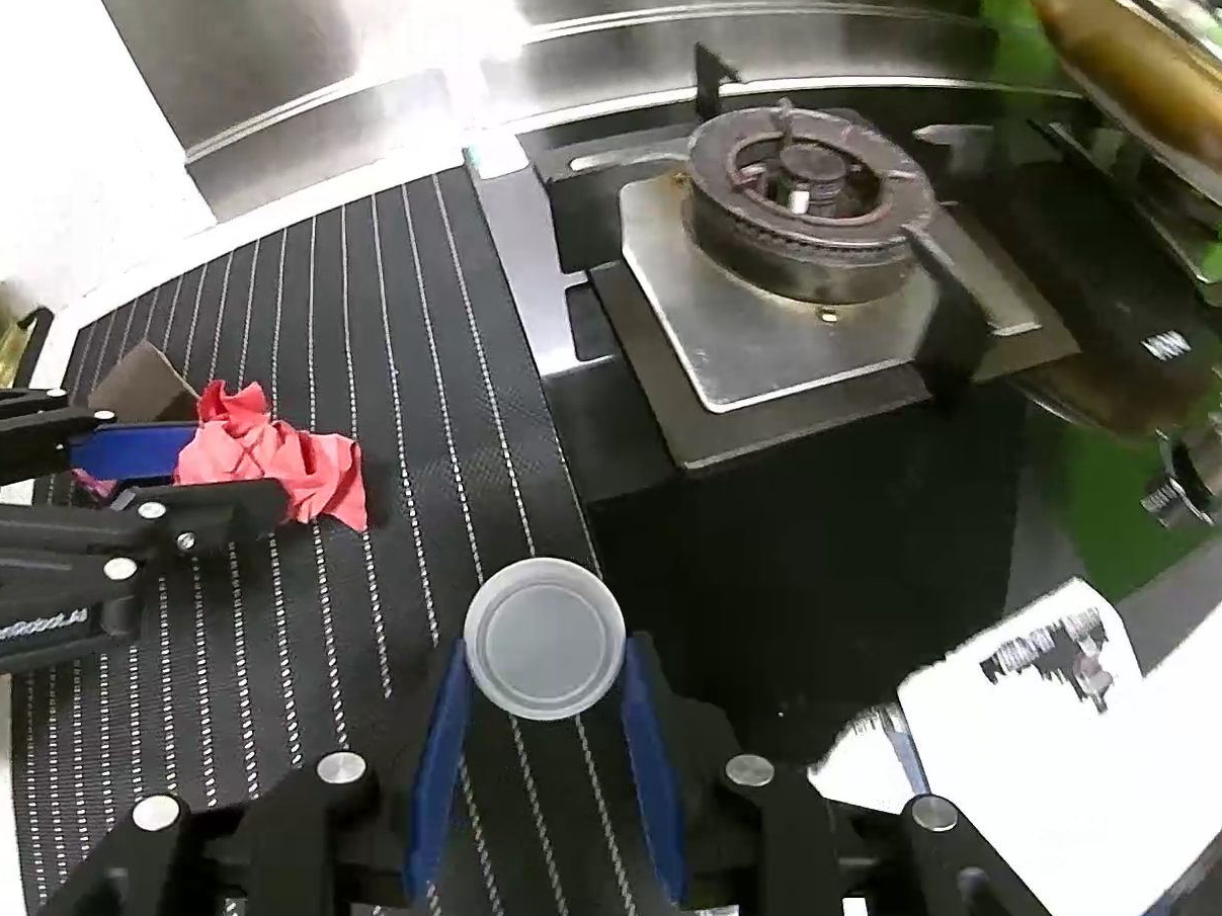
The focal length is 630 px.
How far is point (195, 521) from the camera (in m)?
0.148
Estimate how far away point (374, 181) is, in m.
0.357
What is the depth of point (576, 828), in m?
0.175
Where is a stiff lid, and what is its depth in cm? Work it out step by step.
Location: (546, 650)
Edge pixels: (464, 639), (626, 639)
Size in pixels = 626 - 464 = 162 px
True size: about 3.3 cm
Depth = focal length * true size / size in pixels = 630 * 3.3 / 162 = 12.8 cm
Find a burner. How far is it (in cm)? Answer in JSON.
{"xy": [809, 199], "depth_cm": 23.2}
